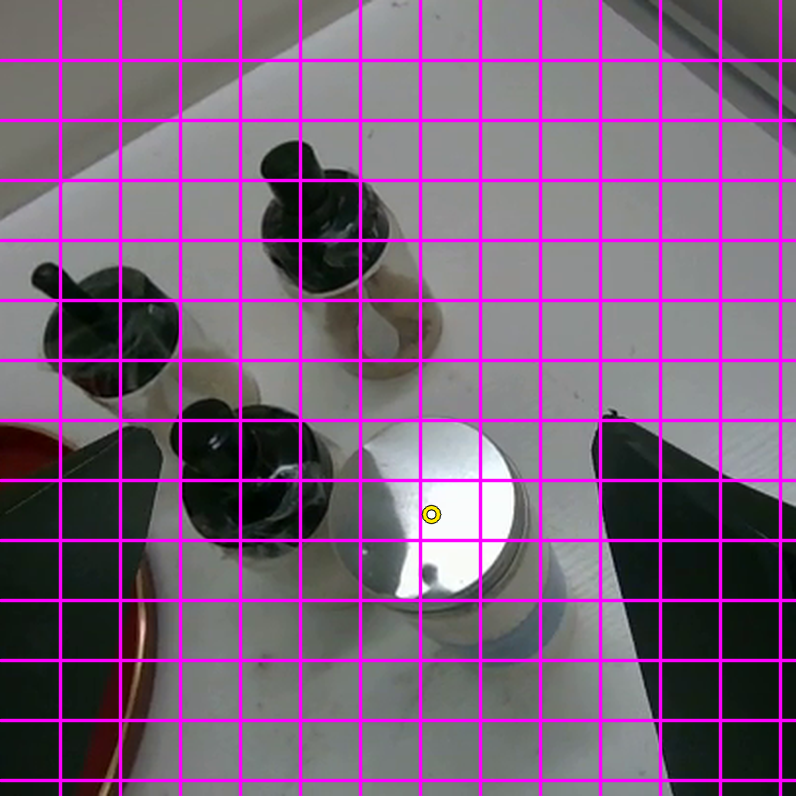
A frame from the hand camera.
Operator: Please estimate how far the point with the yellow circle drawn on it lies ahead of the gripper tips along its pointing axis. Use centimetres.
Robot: 2.2 cm
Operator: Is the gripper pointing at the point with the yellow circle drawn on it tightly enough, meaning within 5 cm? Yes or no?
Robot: no
